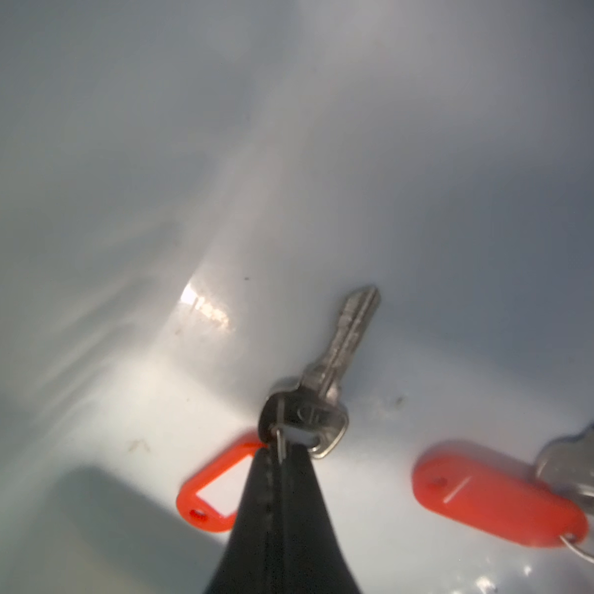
Which way does the silver metal key at [311, 409] slide in the picture if it's pulled away from the red-tagged key at [460, 487], left or right?
a) right b) left
b
If the silver metal key at [311, 409] and the red-tagged key at [460, 487] got mixed up and traded places, where would the red-tagged key at [460, 487] sit relative to the silver metal key at [311, 409] afterward, right or left?
a) left b) right
a
